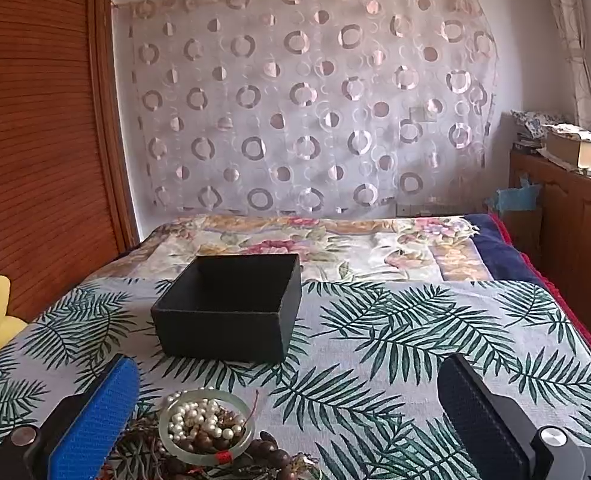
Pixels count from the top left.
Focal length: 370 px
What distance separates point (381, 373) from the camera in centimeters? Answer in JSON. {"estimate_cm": 30.4}
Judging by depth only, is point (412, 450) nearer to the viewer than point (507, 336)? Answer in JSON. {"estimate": true}
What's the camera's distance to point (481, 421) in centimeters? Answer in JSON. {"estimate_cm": 7.5}
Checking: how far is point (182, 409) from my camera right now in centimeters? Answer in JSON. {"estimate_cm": 24.4}
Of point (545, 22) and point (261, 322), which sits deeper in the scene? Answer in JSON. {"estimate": "point (545, 22)"}
